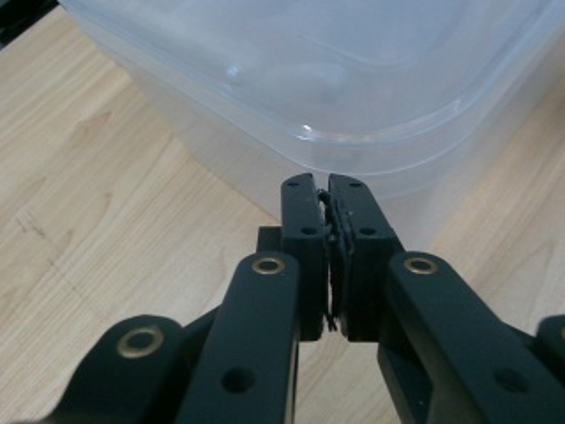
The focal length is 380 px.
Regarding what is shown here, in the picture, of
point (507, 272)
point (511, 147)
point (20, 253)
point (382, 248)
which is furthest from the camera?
point (20, 253)

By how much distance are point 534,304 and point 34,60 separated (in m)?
0.424

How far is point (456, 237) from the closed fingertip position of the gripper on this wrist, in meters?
0.106

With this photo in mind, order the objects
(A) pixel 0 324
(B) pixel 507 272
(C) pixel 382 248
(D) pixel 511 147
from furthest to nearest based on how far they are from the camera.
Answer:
(A) pixel 0 324, (D) pixel 511 147, (B) pixel 507 272, (C) pixel 382 248

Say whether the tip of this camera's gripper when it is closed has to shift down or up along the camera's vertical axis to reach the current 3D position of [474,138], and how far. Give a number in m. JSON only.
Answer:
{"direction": "up", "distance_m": 0.043}

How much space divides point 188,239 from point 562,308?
189mm

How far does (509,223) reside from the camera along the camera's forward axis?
0.185 metres

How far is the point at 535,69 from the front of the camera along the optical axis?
22.2 centimetres

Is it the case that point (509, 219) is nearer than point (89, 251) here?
Yes

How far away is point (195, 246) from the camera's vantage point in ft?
0.721

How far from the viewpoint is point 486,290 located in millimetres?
173

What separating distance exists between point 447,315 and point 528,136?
0.187m

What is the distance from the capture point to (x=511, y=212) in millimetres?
187

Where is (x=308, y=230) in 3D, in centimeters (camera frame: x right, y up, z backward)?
(0.6, -0.4, -9.0)

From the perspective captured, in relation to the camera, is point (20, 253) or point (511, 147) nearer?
point (511, 147)

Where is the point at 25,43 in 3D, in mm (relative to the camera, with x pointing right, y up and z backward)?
(-246, 162, -371)

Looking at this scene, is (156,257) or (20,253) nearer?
(156,257)

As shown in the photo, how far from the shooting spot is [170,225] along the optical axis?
23.1 cm

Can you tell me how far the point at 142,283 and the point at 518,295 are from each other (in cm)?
19.1

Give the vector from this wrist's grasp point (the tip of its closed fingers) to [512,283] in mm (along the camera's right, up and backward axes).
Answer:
(93, -31, -60)

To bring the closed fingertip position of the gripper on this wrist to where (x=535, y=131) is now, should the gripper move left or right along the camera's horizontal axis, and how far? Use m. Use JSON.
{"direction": "right", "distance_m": 0.126}

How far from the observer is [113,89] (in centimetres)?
30.7

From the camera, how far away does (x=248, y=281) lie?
0.239ft

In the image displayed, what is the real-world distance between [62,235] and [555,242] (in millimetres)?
277

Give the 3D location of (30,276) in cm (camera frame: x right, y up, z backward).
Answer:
(-15.3, -3.9, -23.7)

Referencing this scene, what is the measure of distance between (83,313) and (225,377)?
19.7 cm

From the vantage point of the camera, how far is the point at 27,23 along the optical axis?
169.4 centimetres
